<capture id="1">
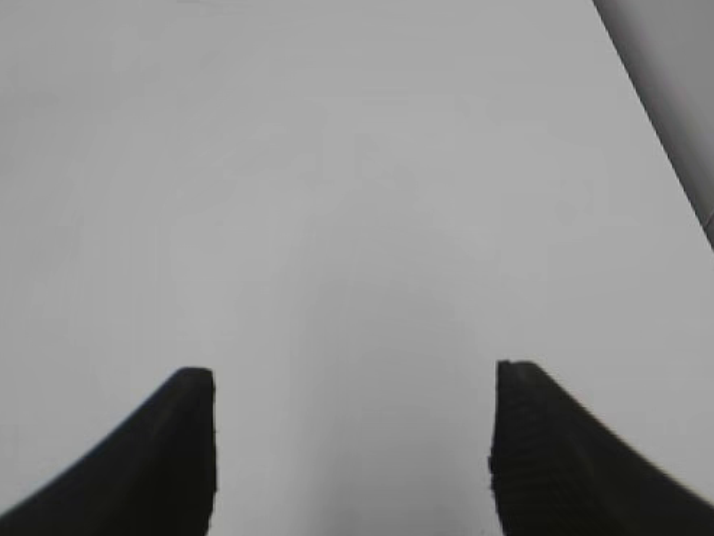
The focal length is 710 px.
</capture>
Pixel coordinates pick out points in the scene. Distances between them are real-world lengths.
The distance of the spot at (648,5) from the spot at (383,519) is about 45.4 cm.
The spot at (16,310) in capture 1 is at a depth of 39.8 cm.
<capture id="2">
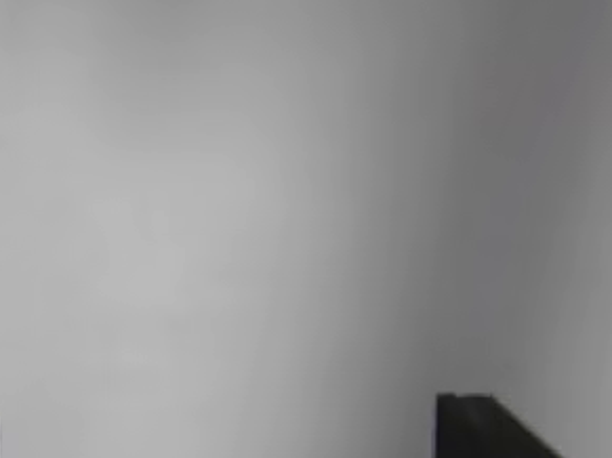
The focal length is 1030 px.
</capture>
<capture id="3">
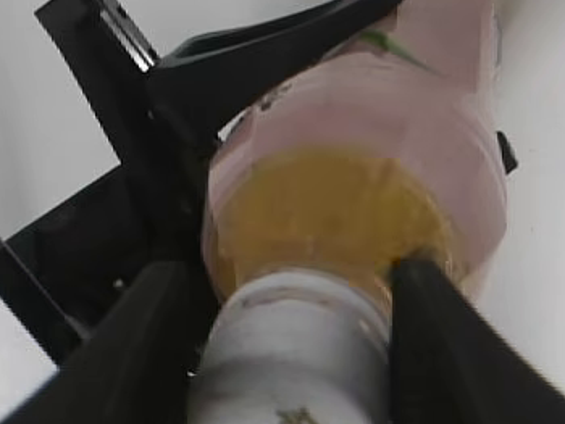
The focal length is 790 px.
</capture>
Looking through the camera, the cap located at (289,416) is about 10.8 cm away.
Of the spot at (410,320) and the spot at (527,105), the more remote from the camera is the spot at (527,105).
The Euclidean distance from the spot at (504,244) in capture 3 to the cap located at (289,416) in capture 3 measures 25.5 cm.
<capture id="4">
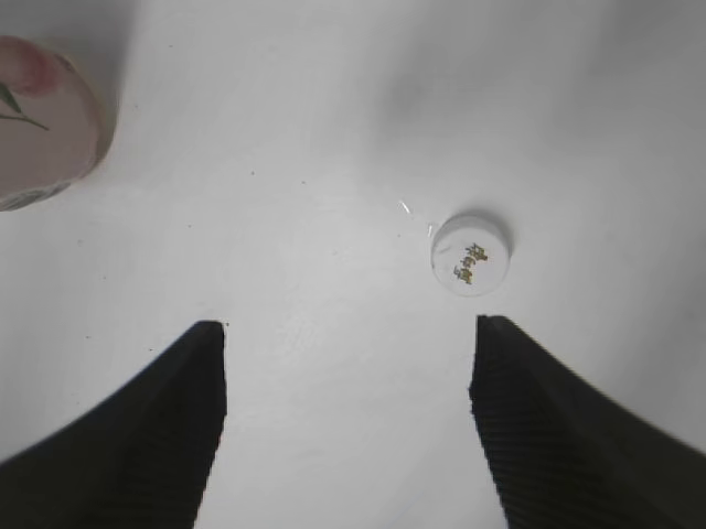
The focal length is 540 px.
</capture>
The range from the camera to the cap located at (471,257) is 20.2 cm.
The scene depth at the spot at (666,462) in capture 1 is 36.8 cm.
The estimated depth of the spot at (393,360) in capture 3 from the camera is 11.1 cm.
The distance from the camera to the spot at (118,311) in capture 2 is 22.6 cm.
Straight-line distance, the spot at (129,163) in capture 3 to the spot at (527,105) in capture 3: 17.1 cm.
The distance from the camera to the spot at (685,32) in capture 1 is 51.5 cm.
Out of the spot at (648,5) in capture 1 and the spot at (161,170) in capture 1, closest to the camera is the spot at (161,170) in capture 1.
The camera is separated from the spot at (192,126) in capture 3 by 22.2 cm.
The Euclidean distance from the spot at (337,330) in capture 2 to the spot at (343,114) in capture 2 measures 4.9 cm.
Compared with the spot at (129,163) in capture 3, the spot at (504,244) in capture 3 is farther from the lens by 12.2 cm.
